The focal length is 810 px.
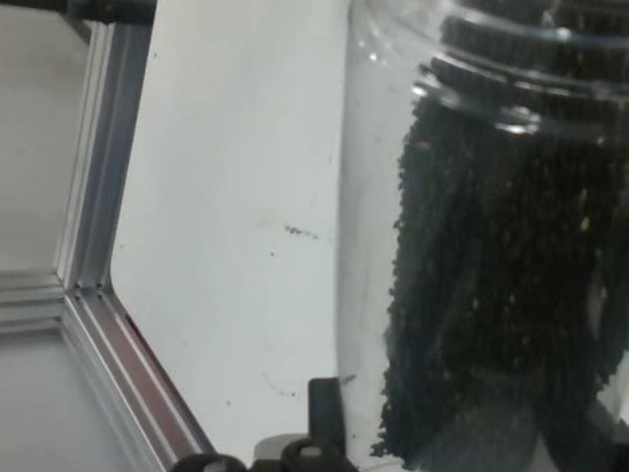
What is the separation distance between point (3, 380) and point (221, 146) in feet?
1.566

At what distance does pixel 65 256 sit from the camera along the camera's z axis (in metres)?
1.037

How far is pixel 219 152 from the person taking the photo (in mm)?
635

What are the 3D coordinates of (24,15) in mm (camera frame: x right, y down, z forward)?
(-778, -592, 2227)

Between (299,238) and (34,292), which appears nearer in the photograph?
(299,238)

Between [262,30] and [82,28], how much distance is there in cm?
184.6

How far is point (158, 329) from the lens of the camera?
732 mm

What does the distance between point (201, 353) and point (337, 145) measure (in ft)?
0.796

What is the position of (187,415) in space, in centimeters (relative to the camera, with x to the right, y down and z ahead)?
(-14.0, 19.8, 88.8)

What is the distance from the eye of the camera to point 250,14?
591 mm

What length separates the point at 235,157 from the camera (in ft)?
2.016

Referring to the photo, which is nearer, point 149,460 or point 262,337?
point 262,337

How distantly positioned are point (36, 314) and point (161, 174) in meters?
0.405

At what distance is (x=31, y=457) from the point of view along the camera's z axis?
83.7cm

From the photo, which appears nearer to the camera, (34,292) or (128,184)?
(128,184)

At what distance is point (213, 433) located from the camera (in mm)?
652

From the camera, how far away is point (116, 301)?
104.9 cm

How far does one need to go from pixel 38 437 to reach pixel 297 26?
55.9 centimetres

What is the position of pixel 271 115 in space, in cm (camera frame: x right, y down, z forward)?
(-3.0, -8.4, 57.2)

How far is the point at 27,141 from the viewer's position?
1.536 metres

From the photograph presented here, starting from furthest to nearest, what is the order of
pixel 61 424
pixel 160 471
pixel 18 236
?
pixel 18 236, pixel 61 424, pixel 160 471

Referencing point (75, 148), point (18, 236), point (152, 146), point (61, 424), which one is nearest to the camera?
point (152, 146)

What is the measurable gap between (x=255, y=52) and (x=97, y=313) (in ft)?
1.761
